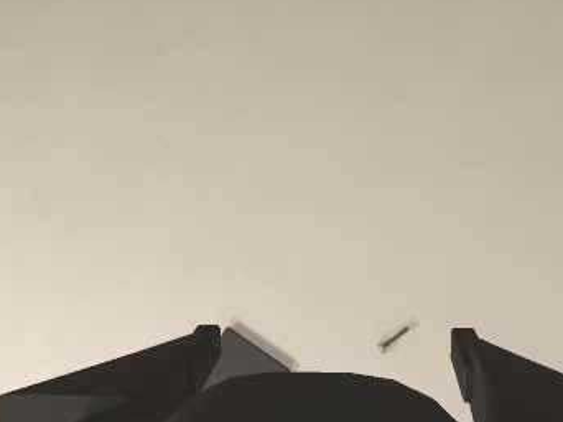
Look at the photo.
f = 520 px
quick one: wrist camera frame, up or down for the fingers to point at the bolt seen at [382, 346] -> down
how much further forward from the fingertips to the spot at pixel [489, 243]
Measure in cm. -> 29.8
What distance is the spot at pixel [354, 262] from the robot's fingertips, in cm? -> 32.1
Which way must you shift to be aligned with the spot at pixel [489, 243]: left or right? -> right
